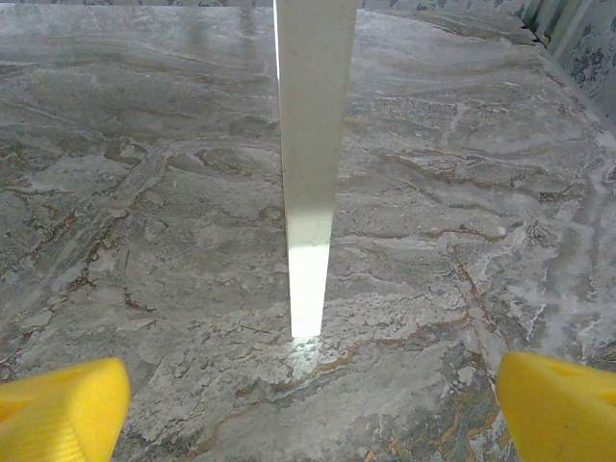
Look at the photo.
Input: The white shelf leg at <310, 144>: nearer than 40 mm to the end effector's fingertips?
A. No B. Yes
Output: A.
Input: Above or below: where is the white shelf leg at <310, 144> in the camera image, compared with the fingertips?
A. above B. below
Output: A.
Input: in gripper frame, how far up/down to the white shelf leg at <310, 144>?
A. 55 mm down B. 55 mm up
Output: B.
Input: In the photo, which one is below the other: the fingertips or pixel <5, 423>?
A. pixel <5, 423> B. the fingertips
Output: A.
